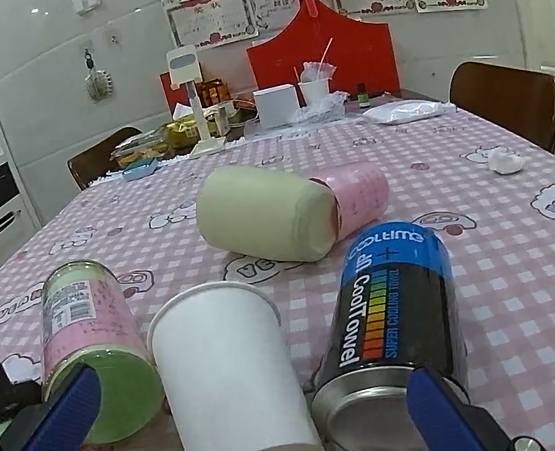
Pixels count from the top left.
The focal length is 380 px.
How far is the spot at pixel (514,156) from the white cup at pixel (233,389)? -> 0.446 metres
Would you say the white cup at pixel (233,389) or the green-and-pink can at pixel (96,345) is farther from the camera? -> the green-and-pink can
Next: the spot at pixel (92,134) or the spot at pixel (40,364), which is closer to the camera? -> the spot at pixel (40,364)
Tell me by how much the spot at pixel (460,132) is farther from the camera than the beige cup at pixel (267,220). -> 0.266 metres
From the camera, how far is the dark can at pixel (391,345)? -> 0.129 metres
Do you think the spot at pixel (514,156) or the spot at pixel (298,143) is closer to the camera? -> the spot at pixel (514,156)
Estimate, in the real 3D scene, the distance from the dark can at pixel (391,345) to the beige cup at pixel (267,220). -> 0.175 metres
